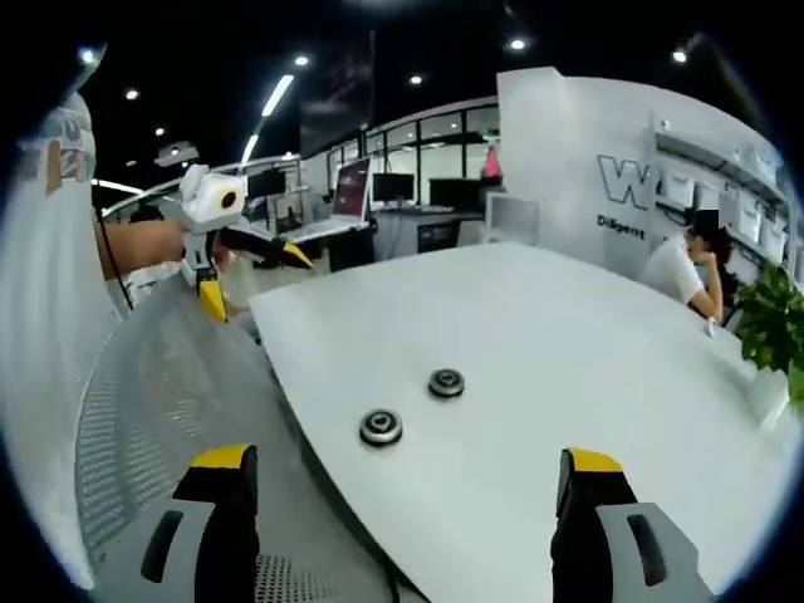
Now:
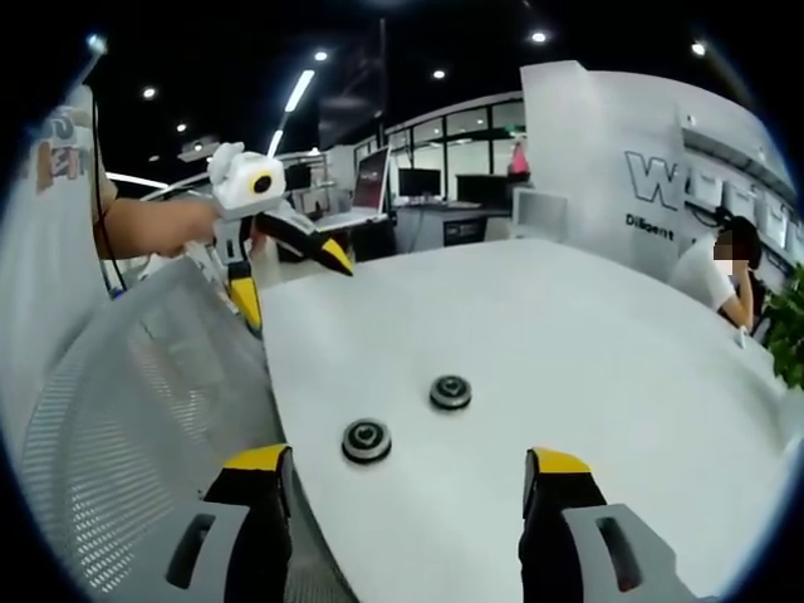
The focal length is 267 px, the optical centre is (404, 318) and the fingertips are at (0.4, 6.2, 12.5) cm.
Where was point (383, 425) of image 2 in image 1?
[395, 413]
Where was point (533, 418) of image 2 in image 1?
[527, 409]
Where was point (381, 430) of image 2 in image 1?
[393, 418]
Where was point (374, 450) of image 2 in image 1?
[389, 435]
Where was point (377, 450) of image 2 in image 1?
[391, 435]
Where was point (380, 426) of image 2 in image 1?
[392, 414]
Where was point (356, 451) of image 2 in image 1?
[373, 436]
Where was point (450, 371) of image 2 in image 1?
[445, 365]
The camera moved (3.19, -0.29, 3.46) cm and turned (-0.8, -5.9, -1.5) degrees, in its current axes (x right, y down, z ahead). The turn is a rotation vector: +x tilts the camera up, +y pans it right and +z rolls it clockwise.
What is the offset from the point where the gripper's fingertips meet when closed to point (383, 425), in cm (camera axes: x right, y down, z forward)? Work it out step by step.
In image 1: (395, 413)
Lens distortion: small
Without the rotation = (395, 413) rotated by (0.8, 5.9, 1.5) degrees = (420, 409)
Shift in x = 420 - 383 = 37 px
Pixels from centre = 420 - 404 = 16 px
Depth = (focal length * move right - pixels from centre * move ahead) / shift = (267 * 3.19 - 16 * 3.46) / 37 = (851.73 - 55.36) / 37 = 796.37 / 37 = 21.5 cm
Right of the camera ≈ -1.8 cm
Down from the camera ≈ 9.1 cm
From the fingertips = (right, down, depth) - fingertips = (-1.8, 9.1, 21.5) - (0.4, 6.2, 12.5) = (-2.2, 2.9, 9.0) cm
Between the fingers? no
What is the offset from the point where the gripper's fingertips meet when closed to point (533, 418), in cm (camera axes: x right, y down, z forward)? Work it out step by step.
In image 1: (527, 409)
Lens distortion: too large to triangulate
Depth ≈ 23.7 cm
Right of the camera ≈ 13.2 cm
Down from the camera ≈ 10.2 cm
From the fingertips = (right, down, depth) - fingertips = (13.2, 10.2, 23.7) - (0.4, 6.2, 12.5) = (12.8, 4.0, 11.2) cm
Between the fingers? no
